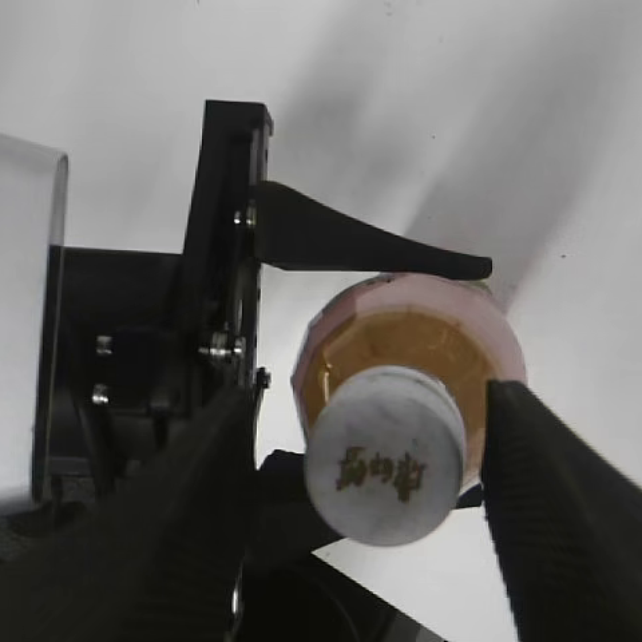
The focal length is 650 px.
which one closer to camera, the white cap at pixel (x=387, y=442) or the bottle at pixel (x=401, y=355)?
I'd say the white cap.
